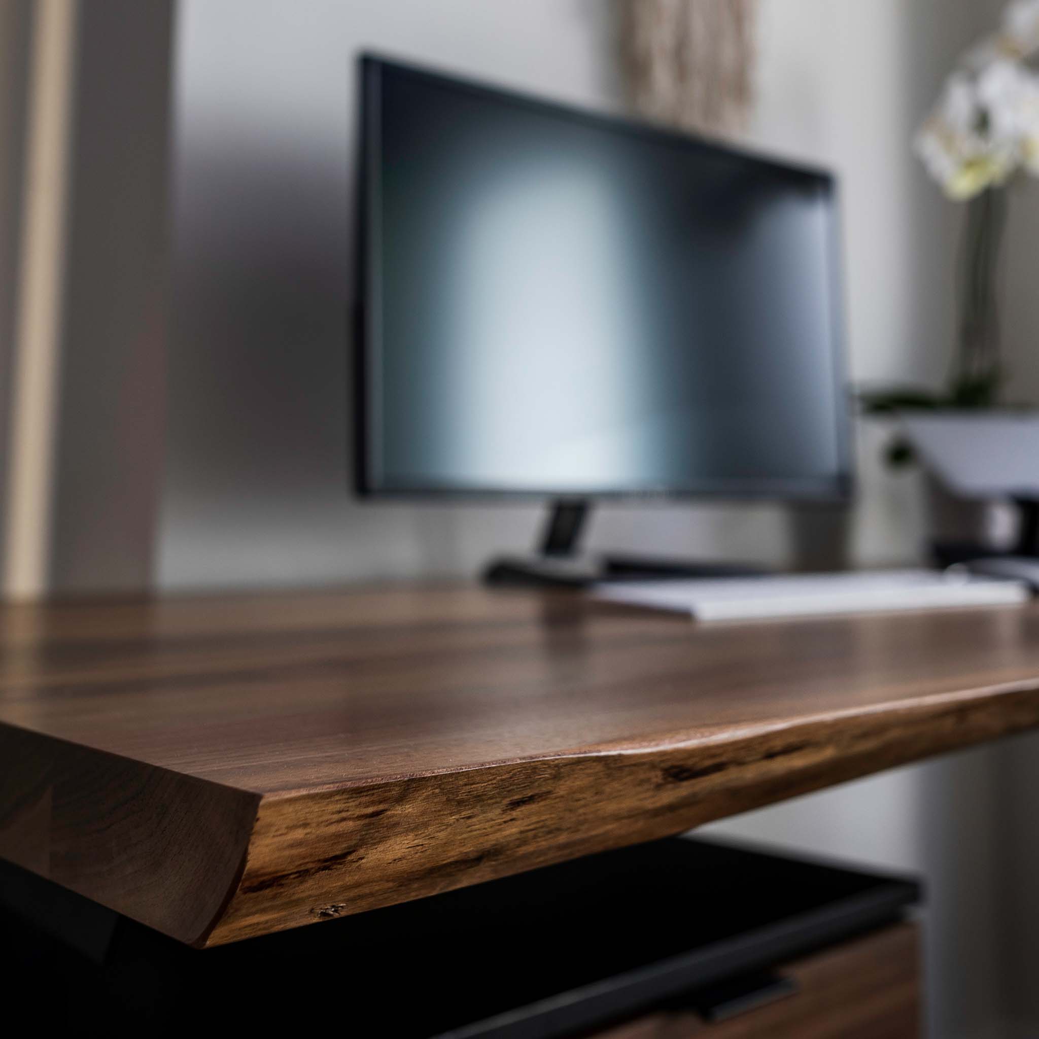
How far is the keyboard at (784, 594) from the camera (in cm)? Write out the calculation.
Opposite edges: (615, 603), (1024, 586)
True size ≈ 30.6 cm
Size in pixels = √((1024 - 615)² + (603 - 586)²) = 409 px
Focal length ≈ 1140 px
Depth = focal length · true size / size in pixels = 1140 · 30.6 / 409 = 85.3 cm
